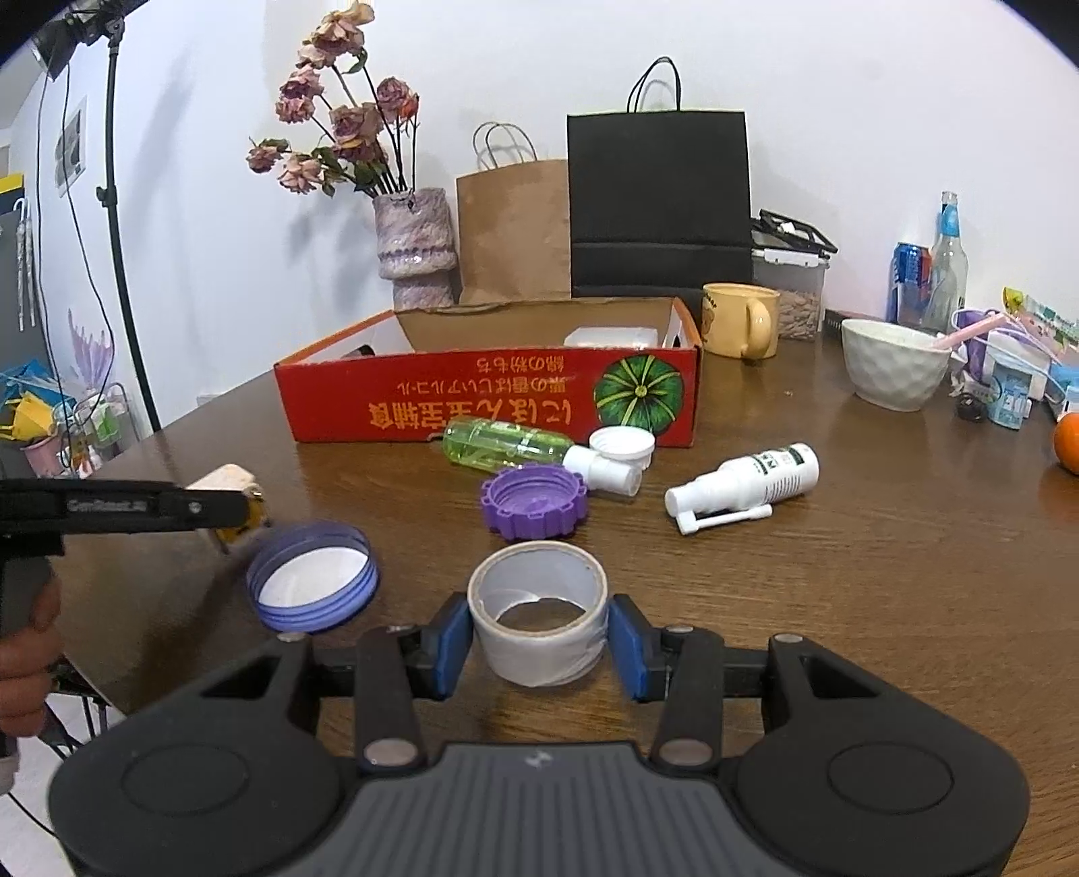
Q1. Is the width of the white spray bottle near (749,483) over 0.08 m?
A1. No

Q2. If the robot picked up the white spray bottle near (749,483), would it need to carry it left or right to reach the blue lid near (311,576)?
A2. Left

